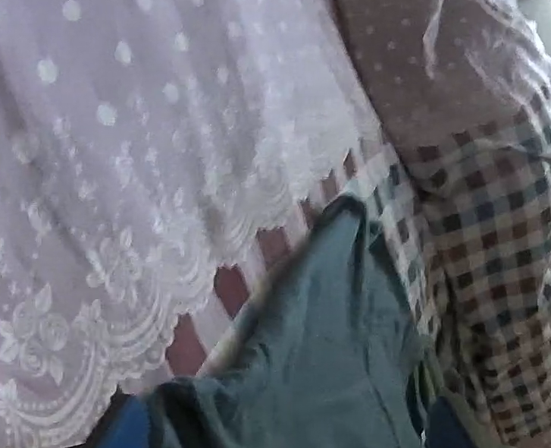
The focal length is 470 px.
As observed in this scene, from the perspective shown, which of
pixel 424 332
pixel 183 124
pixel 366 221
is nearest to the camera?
pixel 183 124

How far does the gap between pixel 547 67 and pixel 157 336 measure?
67.1cm

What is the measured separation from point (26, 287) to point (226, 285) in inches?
4.24

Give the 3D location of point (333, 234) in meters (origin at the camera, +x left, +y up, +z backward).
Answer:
(-0.037, -0.006, -0.293)

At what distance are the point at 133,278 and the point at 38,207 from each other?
0.045 m

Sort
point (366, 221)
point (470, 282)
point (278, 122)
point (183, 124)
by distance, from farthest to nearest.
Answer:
point (470, 282)
point (366, 221)
point (278, 122)
point (183, 124)

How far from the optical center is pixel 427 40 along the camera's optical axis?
18.97 inches

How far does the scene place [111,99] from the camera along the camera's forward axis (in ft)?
0.540

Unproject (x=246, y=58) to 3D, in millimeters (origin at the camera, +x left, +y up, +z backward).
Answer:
(16, 94, -254)

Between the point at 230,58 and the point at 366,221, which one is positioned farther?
the point at 366,221

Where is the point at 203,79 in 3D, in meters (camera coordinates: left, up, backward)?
(0.035, 0.071, -0.218)

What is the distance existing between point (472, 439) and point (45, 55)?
165 millimetres

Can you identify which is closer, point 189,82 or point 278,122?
point 189,82

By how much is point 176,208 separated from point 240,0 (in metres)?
0.149

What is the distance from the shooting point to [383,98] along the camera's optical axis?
1.644ft

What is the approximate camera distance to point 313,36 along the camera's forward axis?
364mm

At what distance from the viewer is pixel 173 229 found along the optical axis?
0.187 m

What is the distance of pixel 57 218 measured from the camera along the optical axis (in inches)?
5.32

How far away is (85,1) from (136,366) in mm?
138

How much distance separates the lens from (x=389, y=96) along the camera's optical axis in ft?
1.645

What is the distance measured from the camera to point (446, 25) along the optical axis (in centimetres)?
49.4

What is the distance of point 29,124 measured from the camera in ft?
0.426

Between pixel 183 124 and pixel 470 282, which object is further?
pixel 470 282
